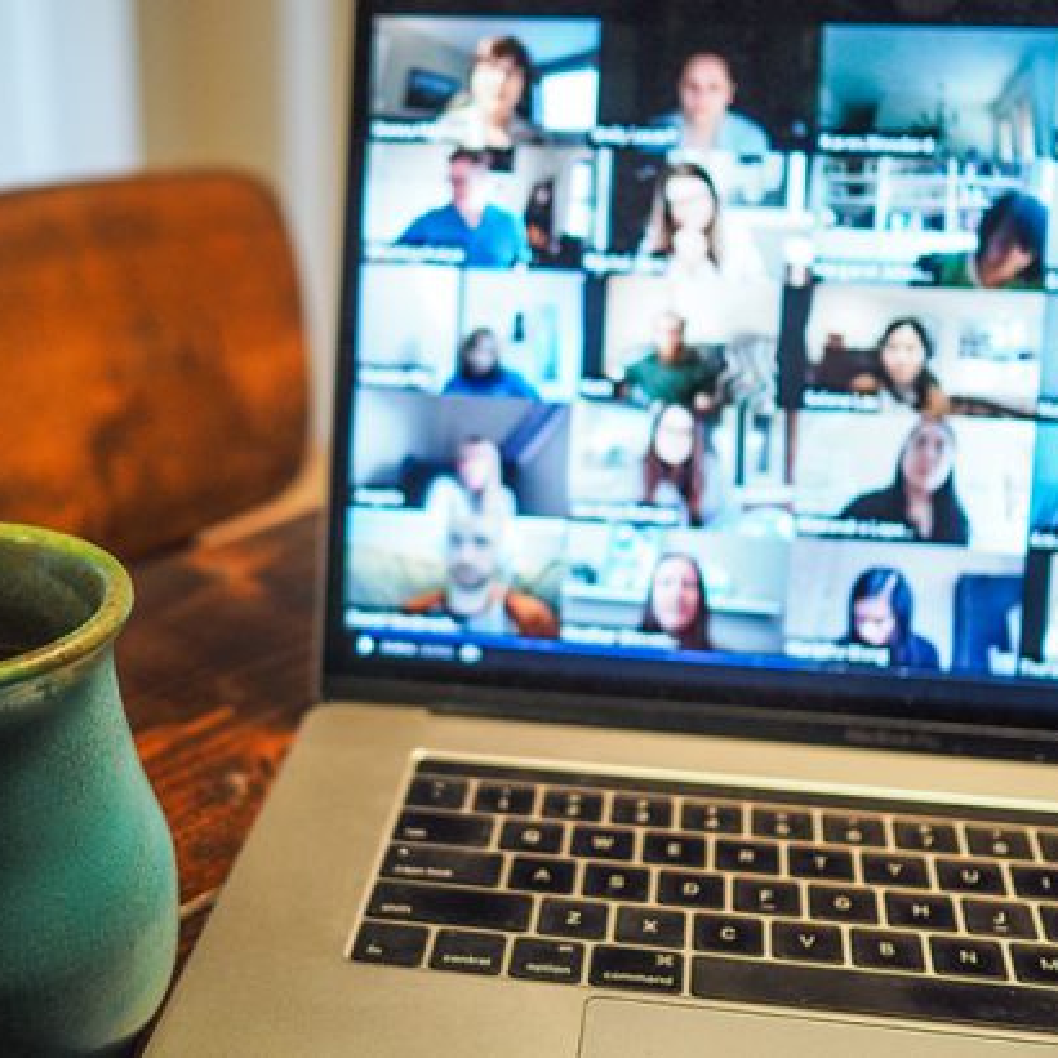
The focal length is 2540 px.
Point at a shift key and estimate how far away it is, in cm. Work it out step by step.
Pixel: (450, 907)
Endpoints: (372, 899), (532, 914)
Size in the image = √((532 - 372)² + (914 - 899)²) = 161 px
True size ≈ 3.9 cm
Distance from the camera = focal length · true size / size in the image = 2540 · 3.9 / 161 = 61.5 cm
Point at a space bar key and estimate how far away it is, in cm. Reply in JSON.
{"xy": [894, 997], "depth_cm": 57.7}
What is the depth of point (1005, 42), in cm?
65.5
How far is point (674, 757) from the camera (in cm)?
67.3
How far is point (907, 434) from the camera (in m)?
0.668
